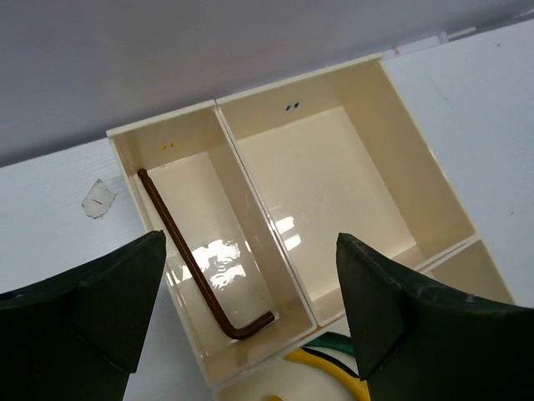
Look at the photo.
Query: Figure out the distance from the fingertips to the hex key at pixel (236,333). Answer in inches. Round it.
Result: 5 inches.
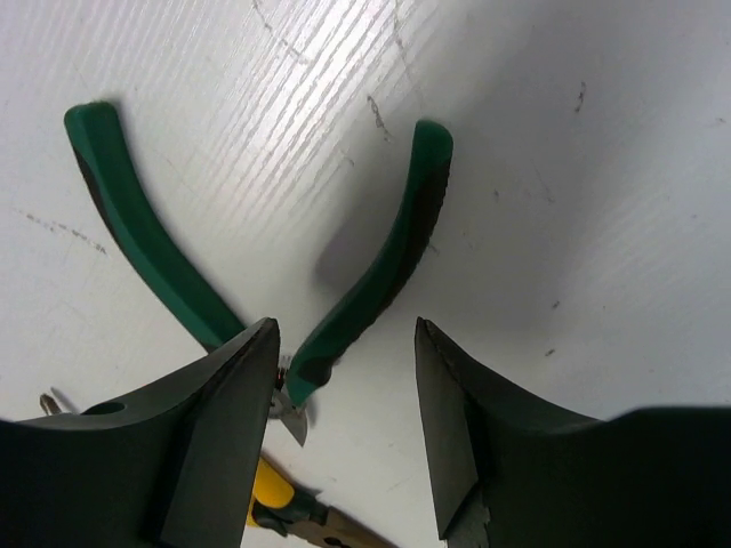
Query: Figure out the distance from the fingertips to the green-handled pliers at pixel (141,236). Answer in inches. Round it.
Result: 3 inches.
